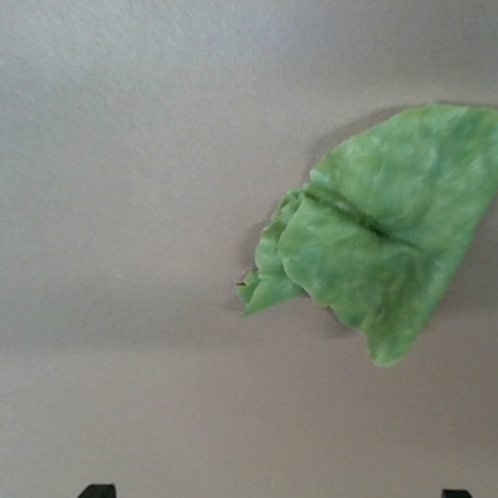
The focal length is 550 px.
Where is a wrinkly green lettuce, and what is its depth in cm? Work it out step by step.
Position in the image: (371, 239)
Edge pixels: (310, 181), (462, 258)
Size in pixels = √((462 − 310)² + (258 − 181)²) = 170 px
Physical size ≈ 7.3 cm
Depth = focal length × physical size / size in pixels = 550 × 7.3 / 170 = 23.6 cm
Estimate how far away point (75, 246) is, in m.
0.266
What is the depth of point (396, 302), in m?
0.246
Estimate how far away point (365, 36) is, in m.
0.216
